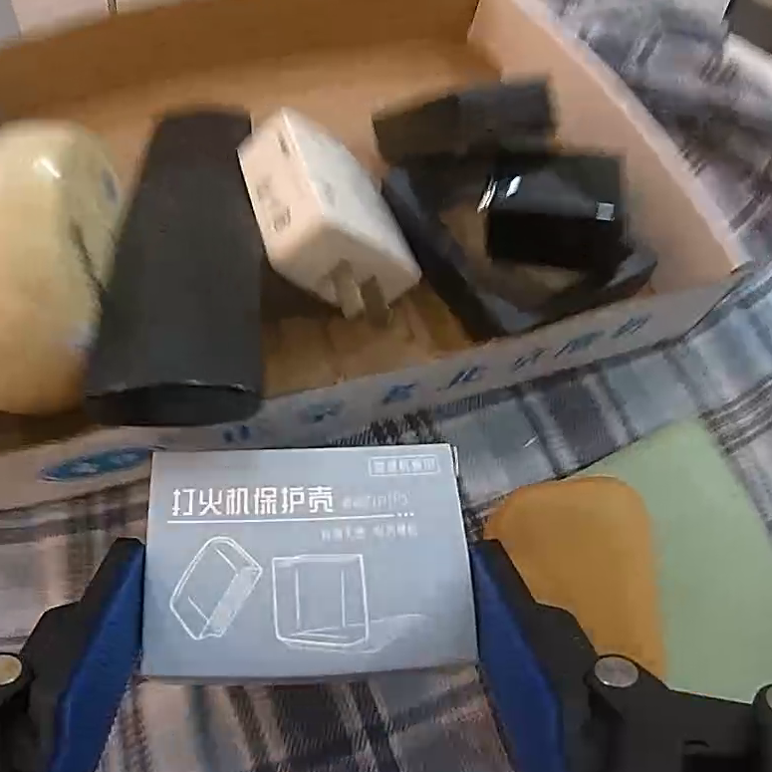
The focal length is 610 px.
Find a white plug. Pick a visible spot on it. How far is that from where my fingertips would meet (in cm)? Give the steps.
Where the fingertips would meet: at (307, 551), depth ~ 13.1 cm
White plug: at (319, 208), depth ~ 14.5 cm
Forward = object depth - fingertip depth = 14.5 - 13.1 = 1.4 cm
Right of the fingertips ~ 0.3 cm
Down from the fingertips ~ -7.9 cm
Straight-line distance = sqrt(forward**2 + right**2 + down**2) = sqrt(1.4**2 + 0.3**2 + (-7.9)**2) = 8.0 cm
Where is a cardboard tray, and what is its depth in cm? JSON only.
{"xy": [607, 338], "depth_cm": 16.0}
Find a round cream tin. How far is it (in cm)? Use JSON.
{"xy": [0, 275], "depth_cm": 11.2}
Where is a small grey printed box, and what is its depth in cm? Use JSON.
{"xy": [308, 557], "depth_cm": 11.3}
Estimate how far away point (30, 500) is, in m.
0.148
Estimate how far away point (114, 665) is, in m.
0.088
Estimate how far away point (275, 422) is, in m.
0.142
